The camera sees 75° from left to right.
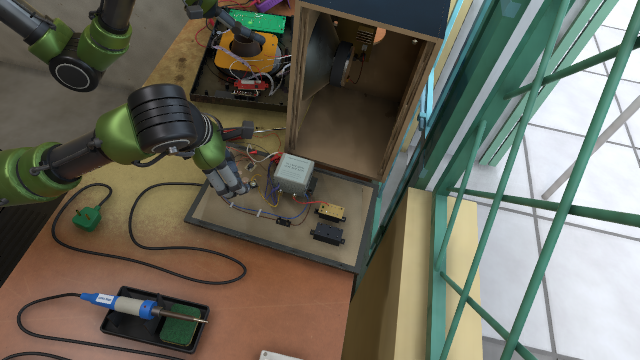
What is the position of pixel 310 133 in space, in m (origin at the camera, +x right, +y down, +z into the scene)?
(-0.021, -0.103, 0.921)

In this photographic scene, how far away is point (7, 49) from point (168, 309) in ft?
6.382

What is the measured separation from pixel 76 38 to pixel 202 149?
1.739 feet

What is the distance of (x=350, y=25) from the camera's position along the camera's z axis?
0.872 m

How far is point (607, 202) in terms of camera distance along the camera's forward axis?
193.9 centimetres

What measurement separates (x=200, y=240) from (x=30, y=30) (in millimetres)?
564

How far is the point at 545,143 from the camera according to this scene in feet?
6.977

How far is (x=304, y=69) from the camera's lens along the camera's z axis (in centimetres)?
72.4

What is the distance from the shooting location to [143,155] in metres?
0.543

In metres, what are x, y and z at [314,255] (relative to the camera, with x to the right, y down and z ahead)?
(-0.010, 0.136, 0.749)

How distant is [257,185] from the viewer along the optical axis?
820mm

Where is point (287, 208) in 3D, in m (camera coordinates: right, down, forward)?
(-0.063, 0.055, 0.803)

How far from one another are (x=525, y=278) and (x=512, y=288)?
8.1 cm

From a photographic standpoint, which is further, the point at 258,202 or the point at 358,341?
the point at 358,341

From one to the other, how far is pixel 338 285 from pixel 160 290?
303mm

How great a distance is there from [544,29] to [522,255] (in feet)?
4.527

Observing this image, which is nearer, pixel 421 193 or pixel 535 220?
pixel 421 193

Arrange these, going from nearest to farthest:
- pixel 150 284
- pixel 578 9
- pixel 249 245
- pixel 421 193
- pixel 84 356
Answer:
pixel 84 356 → pixel 150 284 → pixel 249 245 → pixel 421 193 → pixel 578 9

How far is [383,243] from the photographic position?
105.9cm

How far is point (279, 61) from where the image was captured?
103.5 cm

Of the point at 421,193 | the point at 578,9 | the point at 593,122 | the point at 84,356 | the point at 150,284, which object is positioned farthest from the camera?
the point at 578,9

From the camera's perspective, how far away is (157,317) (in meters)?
0.650

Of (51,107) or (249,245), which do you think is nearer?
(249,245)
